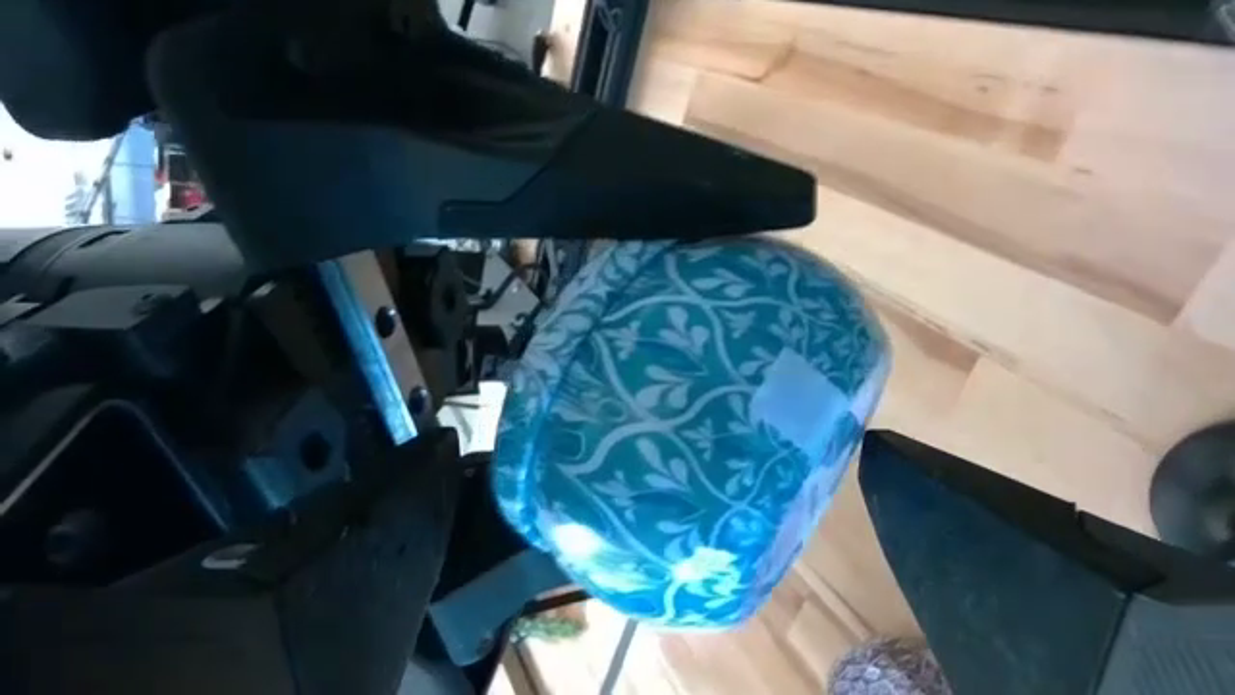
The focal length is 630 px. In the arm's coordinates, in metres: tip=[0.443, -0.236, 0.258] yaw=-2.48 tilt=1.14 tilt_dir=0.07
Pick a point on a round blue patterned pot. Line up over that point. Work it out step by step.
Round blue patterned pot: pixel (674, 444)
Spot straight below the gripper: right of the image
Offset right in the image ≈ 0.024 m (measured in the arm's xy plane; from this camera angle, the point appears left of the landing spot)
Offset up in the image ≈ 0.002 m
Image right, in the arm's axes = (cos(yaw), sin(yaw)) = (cos(-2.48), sin(-2.48)) = (-0.789, -0.614)
Image up, in the arm's axes = (-sin(yaw), cos(yaw)) = (0.614, -0.789)
Move = offset right × image right + offset up × image up = 0.024 × (-0.789, -0.614) + 0.002 × (0.614, -0.789) = (-0.018, -0.016) m
New position = tip + move = (0.443, -0.236) + (-0.018, -0.016) = (0.425, -0.252) m
Distance to move = √((-0.018)² + (-0.016)²) = 0.024 m
Lined up already (within 0.02 m)? 0.024 ≥ 0.02, so no
